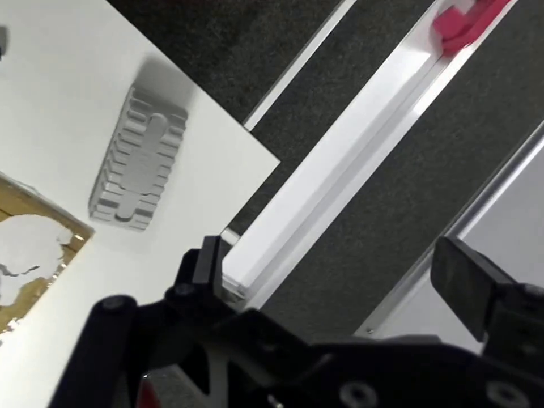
- depth of the spot at (114, 90) (centimetres): 37
- the spot at (412, 209) depth value (centimetres): 166
- estimated depth of the spot at (49, 285) (centimetres): 41
- the spot at (337, 322) depth from viewpoint (centimetres): 172
